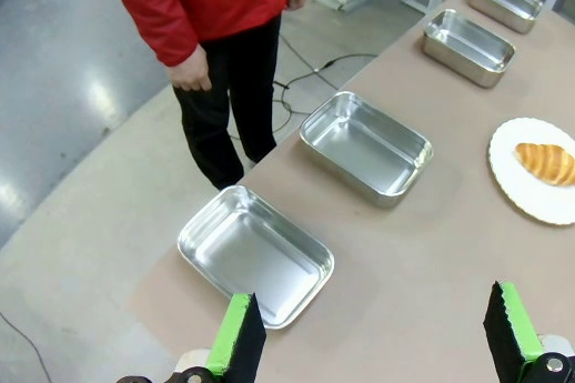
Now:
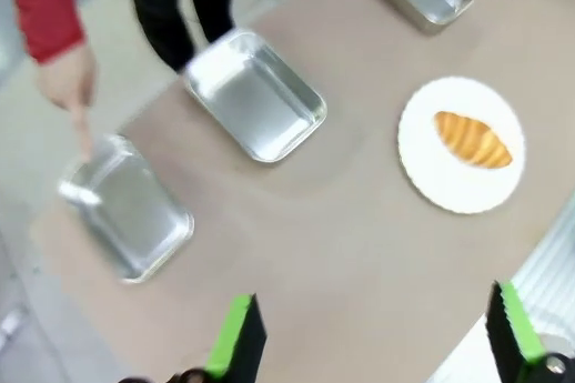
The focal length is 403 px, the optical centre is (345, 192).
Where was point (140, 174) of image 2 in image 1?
[259, 228]
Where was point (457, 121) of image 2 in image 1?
[536, 148]
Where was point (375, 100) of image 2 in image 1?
[463, 143]
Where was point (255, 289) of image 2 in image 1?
[398, 326]
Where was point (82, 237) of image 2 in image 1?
[196, 298]
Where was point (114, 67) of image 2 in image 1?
[157, 189]
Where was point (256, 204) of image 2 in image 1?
[383, 244]
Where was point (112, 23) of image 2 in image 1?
[149, 148]
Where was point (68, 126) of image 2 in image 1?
[114, 248]
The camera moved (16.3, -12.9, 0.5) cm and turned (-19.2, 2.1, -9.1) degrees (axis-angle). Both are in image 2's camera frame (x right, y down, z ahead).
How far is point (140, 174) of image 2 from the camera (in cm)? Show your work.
Same point in image 1: (259, 228)
Lens distortion: too large to triangulate
Depth by eye ≈ 52.7 cm
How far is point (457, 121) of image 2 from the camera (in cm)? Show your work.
Same point in image 1: (536, 148)
Lens distortion: too large to triangulate
Depth by eye ≈ 60.9 cm
